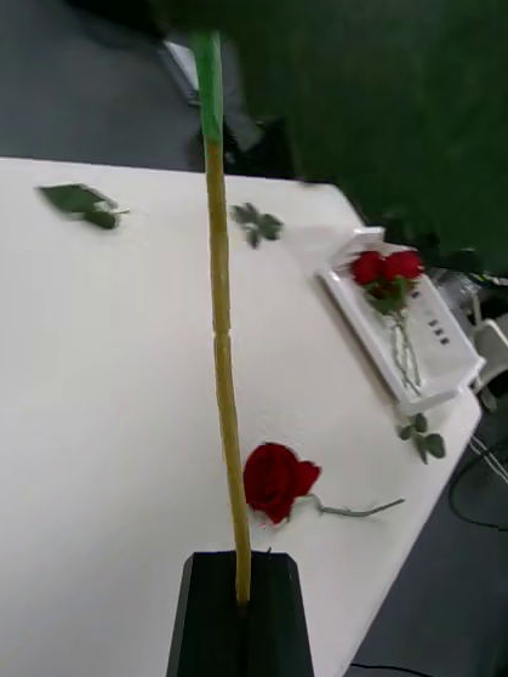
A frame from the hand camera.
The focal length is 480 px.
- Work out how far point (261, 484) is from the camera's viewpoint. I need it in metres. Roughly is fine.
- 0.55m
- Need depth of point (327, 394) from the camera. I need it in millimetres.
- 798mm
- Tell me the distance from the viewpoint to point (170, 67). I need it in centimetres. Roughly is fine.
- 268cm
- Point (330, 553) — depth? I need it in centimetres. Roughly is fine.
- 62cm
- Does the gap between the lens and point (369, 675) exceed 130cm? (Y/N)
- Y
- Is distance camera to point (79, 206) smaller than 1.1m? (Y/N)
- Y
